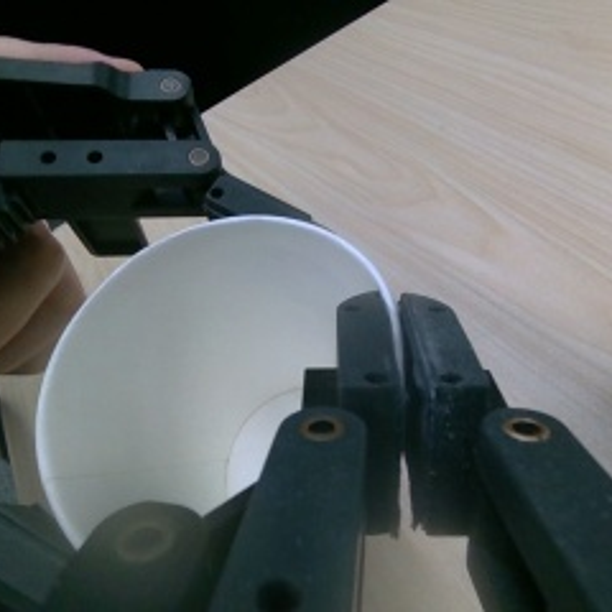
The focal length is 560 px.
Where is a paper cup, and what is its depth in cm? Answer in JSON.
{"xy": [192, 340], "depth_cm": 12.2}
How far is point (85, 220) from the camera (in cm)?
15.1
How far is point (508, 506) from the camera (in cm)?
6.2
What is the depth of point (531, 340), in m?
0.231
